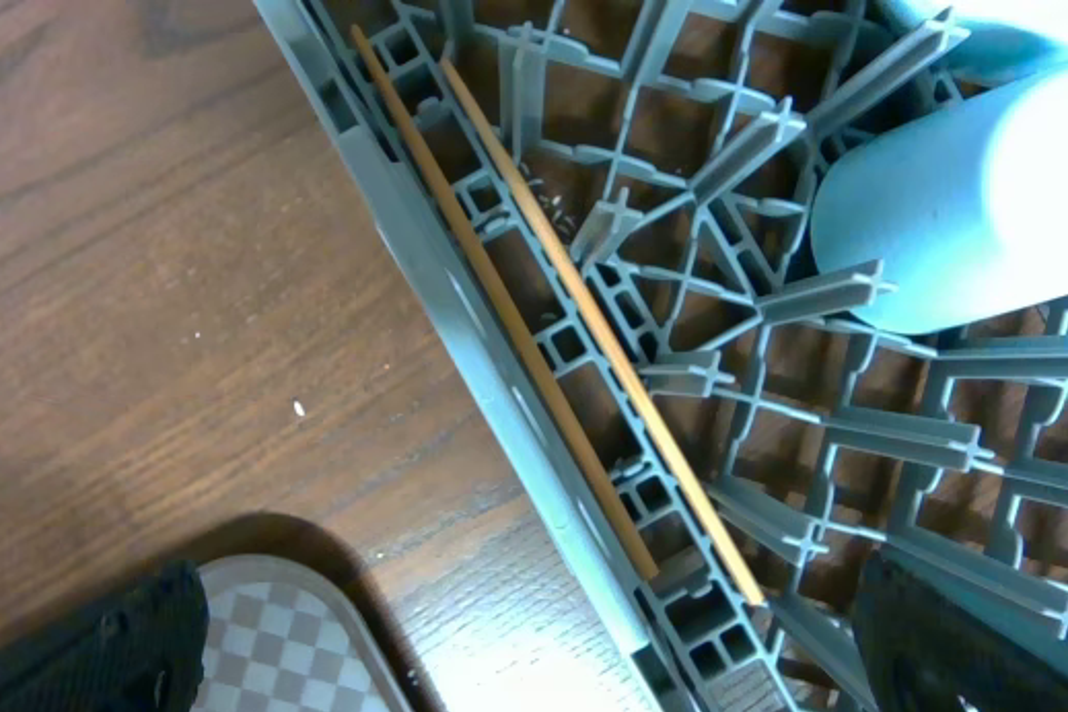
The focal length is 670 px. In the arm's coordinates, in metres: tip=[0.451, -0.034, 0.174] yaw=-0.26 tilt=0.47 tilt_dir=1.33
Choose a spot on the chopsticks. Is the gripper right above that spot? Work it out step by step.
Chopsticks: pixel (587, 305)
Going straight down, the gripper lands at: (520, 472)
Error right in the image ≈ 0.024 m
Error up in the image ≈ 0.065 m
Image right, in the arm's axes = (cos(yaw), sin(yaw)) = (cos(-0.26), sin(-0.26)) = (0.966, -0.257)
Image up, in the arm's axes = (-sin(yaw), cos(yaw)) = (0.257, 0.966)
Move = error right · image right + error up · image up = 0.024 · (0.966, -0.257) + 0.065 · (0.257, 0.966) = (0.040, 0.057) m
New position = tip + move = (0.451, -0.034) + (0.040, 0.057) = (0.491, 0.023) m
Length of the move = √(0.040² + 0.057²) = 0.070 m
Lined up (within 0.02 m)? 0.070 ≥ 0.02, so no
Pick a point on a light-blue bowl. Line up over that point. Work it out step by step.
Light-blue bowl: pixel (994, 186)
Going straight down, the gripper lands at: (520, 472)
Error right in the image ≈ 0.121 m
Error up in the image ≈ 0.086 m
Image right, in the arm's axes = (cos(yaw), sin(yaw)) = (cos(-0.26), sin(-0.26)) = (0.966, -0.257)
Image up, in the arm's axes = (-sin(yaw), cos(yaw)) = (0.257, 0.966)
Move = error right · image right + error up · image up = 0.121 · (0.966, -0.257) + 0.086 · (0.257, 0.966) = (0.139, 0.052) m
New position = tip + move = (0.451, -0.034) + (0.139, 0.052) = (0.590, 0.018) m
Length of the move = √(0.139² + 0.052²) = 0.148 m
Lined up before moving (within 0.02 m)? 0.148 ≥ 0.02, so no
